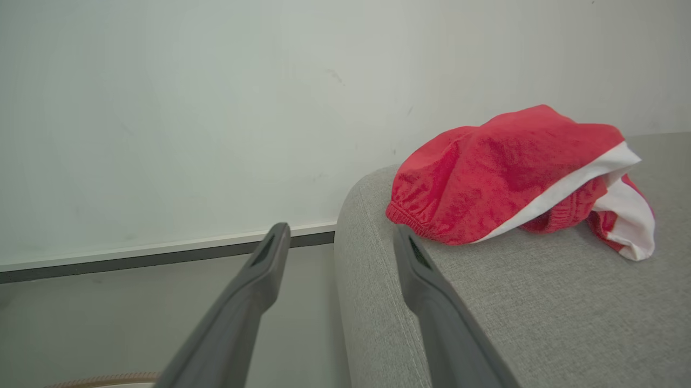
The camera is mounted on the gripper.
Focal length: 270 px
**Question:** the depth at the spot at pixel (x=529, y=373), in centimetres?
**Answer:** 14.5 centimetres

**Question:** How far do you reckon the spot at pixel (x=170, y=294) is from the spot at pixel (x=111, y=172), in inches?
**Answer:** 11.9 inches

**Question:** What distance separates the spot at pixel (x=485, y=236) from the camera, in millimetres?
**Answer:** 205 millimetres

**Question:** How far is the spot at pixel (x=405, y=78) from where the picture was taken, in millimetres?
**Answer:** 531 millimetres

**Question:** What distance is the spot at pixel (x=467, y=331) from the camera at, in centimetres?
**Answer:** 6.5 centimetres

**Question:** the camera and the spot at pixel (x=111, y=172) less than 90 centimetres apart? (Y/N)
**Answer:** Y

